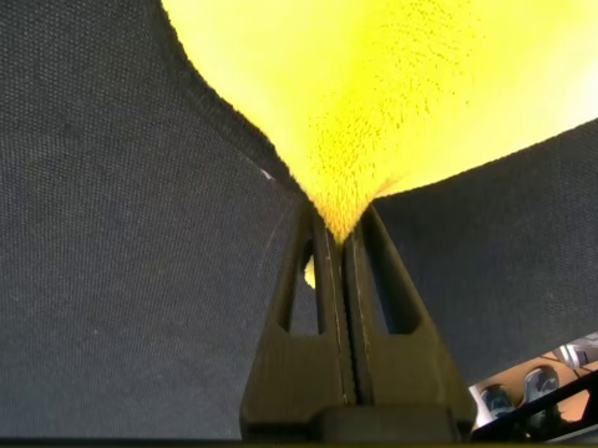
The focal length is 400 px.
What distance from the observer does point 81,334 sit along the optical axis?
0.778 ft

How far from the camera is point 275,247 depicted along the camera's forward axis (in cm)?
21.6

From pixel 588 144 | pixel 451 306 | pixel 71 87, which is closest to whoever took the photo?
pixel 71 87

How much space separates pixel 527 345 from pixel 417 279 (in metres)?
0.106

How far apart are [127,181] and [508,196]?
0.193m

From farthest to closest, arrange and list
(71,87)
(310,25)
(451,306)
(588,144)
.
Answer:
1. (451,306)
2. (588,144)
3. (71,87)
4. (310,25)

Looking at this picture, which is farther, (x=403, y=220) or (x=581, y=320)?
(x=581, y=320)

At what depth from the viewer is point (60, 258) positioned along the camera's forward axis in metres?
0.209

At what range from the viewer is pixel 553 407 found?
0.325 m

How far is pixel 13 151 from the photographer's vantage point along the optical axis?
0.587ft

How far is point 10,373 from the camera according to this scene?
0.819 feet

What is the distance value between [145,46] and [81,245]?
107 mm

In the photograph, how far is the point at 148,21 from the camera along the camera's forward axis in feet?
0.515

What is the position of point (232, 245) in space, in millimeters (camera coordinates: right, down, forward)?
(-35, 12, 214)

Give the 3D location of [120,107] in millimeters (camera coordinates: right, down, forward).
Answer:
(-78, -51, 173)

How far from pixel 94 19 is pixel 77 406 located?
244 millimetres

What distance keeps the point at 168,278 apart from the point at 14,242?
79 mm

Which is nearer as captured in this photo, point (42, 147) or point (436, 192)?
point (42, 147)

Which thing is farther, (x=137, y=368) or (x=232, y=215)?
(x=137, y=368)

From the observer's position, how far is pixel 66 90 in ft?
0.550

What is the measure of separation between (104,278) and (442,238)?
187 millimetres

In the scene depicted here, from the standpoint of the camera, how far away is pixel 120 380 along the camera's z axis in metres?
0.260

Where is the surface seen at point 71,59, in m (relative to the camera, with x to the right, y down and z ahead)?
(-0.093, -0.067, 0.162)
